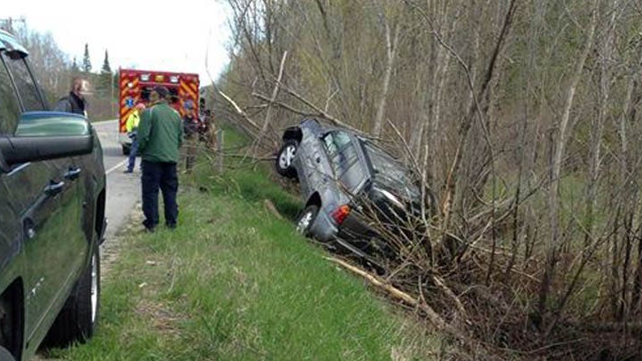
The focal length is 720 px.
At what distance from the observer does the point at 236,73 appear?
21078 millimetres

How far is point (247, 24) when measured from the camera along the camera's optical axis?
57.9 ft

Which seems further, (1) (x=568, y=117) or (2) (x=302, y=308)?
(1) (x=568, y=117)

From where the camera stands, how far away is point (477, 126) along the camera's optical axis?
32.5ft

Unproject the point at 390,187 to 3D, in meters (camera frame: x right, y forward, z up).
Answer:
(0.96, 9.84, -0.09)

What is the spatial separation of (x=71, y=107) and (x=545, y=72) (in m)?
6.26

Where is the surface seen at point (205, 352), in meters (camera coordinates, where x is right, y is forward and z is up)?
(-0.73, 4.53, -1.09)

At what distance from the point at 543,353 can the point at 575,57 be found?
3804 millimetres

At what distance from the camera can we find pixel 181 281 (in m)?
5.99

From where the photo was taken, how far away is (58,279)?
354cm

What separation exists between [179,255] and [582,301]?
17.0 ft

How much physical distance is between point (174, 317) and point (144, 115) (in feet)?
13.1

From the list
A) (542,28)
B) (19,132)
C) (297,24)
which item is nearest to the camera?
(19,132)

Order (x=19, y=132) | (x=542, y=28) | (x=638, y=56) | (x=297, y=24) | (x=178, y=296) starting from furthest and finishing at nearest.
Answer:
(x=297, y=24)
(x=542, y=28)
(x=638, y=56)
(x=178, y=296)
(x=19, y=132)

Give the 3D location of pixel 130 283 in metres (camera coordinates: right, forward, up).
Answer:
(-1.60, 6.05, -0.87)

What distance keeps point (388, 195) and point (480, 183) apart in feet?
4.31

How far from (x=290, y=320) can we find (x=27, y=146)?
2956 millimetres

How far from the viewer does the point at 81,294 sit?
171 inches

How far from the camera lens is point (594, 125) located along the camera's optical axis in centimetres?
878

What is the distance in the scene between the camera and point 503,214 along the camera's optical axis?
365 inches

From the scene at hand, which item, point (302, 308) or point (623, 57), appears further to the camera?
point (623, 57)

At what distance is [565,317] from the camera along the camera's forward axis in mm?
8861

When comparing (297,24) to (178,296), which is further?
(297,24)
